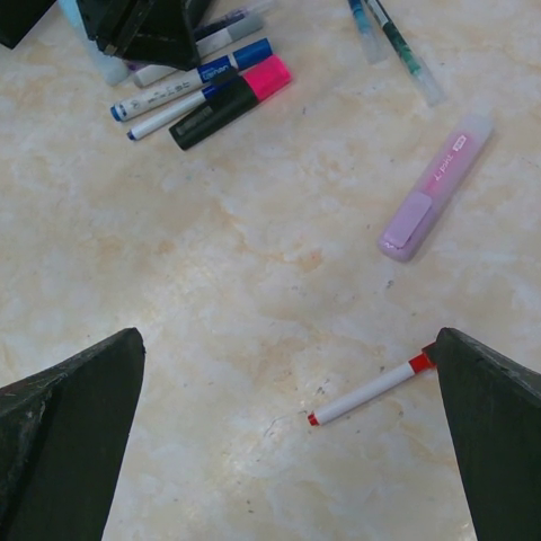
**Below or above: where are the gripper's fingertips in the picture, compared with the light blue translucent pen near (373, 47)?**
Below

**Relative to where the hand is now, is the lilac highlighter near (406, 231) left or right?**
Right

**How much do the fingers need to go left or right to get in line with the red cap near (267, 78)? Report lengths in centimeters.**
Left by 2.3 centimeters

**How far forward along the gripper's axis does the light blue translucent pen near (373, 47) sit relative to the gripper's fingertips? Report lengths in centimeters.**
30.8 centimeters

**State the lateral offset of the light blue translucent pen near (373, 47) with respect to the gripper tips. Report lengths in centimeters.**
Right by 6.2 centimeters

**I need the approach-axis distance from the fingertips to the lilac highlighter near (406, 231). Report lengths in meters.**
0.144 meters

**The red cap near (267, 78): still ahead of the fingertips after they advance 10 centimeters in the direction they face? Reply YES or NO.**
YES

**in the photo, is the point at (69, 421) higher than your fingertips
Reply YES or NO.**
NO

